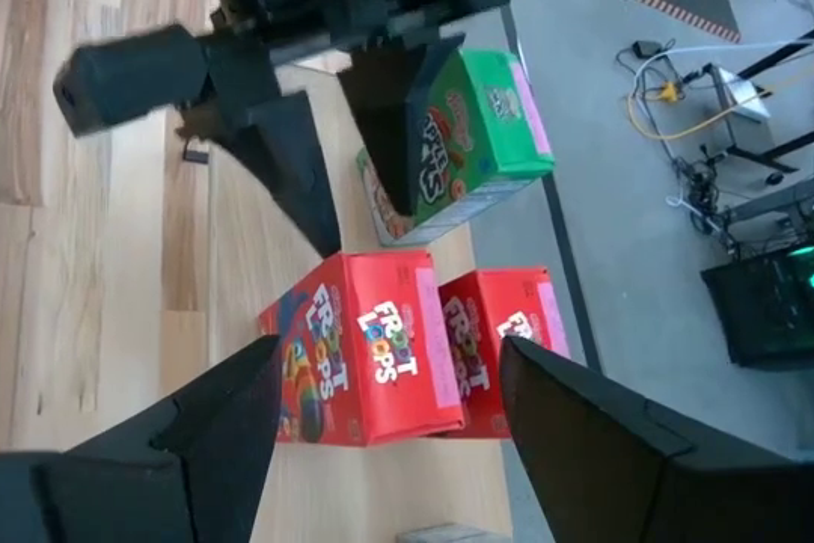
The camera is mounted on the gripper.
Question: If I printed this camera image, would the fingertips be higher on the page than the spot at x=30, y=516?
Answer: yes

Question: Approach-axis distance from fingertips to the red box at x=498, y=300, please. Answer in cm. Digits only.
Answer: 9.7

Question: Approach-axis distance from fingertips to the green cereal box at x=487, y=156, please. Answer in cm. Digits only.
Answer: 15.6

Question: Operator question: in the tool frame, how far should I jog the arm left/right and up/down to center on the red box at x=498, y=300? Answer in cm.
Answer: right: 5.5, then down: 2.9

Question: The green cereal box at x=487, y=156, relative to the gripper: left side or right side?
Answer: right

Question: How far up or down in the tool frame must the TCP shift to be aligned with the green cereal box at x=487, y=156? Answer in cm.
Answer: up: 2.6

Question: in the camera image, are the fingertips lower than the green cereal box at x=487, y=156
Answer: yes

